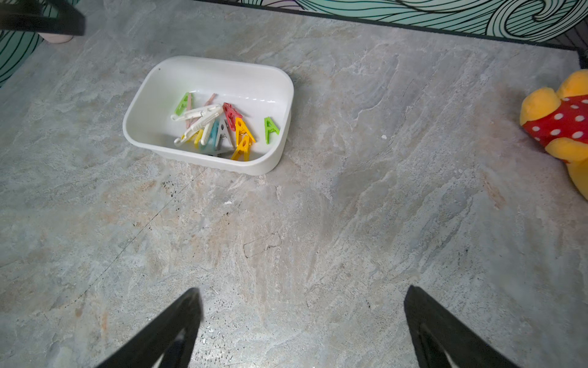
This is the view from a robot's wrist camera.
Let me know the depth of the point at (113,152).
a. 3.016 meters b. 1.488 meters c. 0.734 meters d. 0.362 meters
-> d.
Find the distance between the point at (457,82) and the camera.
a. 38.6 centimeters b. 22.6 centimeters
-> a.
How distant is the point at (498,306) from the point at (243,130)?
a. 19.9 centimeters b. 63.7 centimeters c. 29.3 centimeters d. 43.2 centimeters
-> d.
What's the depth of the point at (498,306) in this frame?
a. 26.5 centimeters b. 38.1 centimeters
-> a.
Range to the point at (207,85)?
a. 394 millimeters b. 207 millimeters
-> a.
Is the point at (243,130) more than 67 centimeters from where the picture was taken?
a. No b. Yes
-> a.
